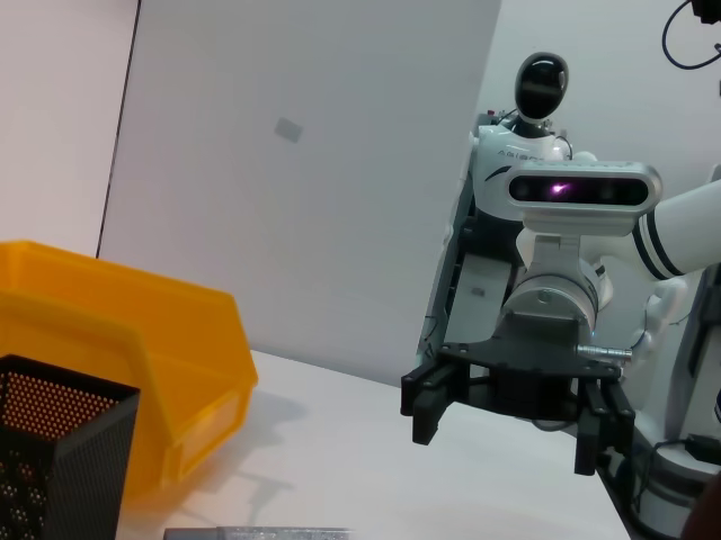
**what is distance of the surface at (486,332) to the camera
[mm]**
Measured from the camera, the surface at (486,332) is 2502 millimetres away.

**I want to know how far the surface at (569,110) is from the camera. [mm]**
From the look of it, the surface at (569,110) is 2569 millimetres from the camera.

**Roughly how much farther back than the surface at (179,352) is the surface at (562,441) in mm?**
With the surface at (179,352) set to zero depth, the surface at (562,441) sits at 198 millimetres.

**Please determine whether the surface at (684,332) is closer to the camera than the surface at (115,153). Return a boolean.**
False

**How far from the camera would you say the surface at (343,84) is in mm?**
Seen from the camera, the surface at (343,84) lies at a depth of 771 millimetres.

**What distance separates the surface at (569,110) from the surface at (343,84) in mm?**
Measured in 3D, the distance from the surface at (569,110) to the surface at (343,84) is 2014 millimetres.

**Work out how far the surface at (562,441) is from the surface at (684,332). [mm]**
A string stretched from the surface at (562,441) to the surface at (684,332) would measure 2029 millimetres.

